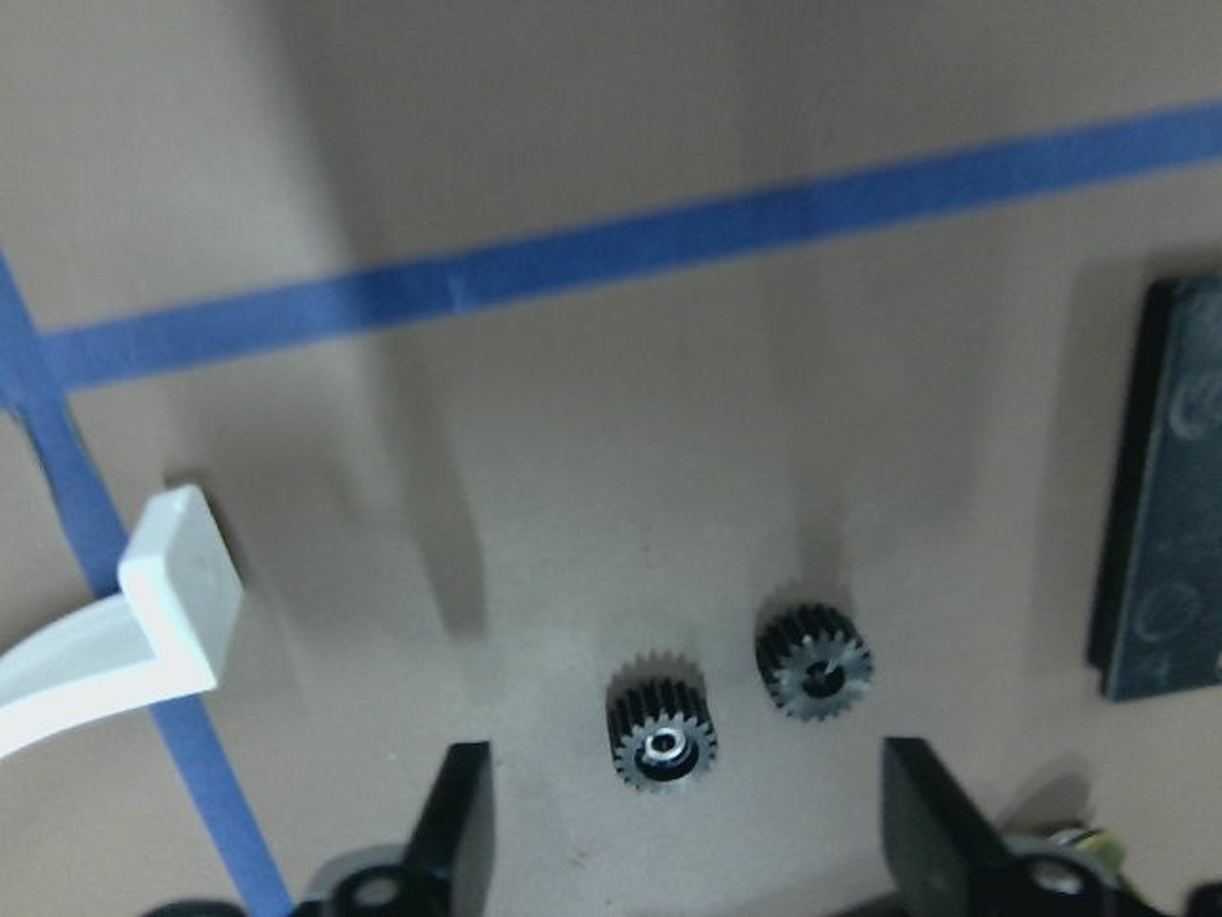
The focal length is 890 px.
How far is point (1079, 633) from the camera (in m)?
0.19
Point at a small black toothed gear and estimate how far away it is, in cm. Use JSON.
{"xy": [812, 658], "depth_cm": 17.2}
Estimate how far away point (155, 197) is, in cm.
13.6
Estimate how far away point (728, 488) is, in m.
0.17
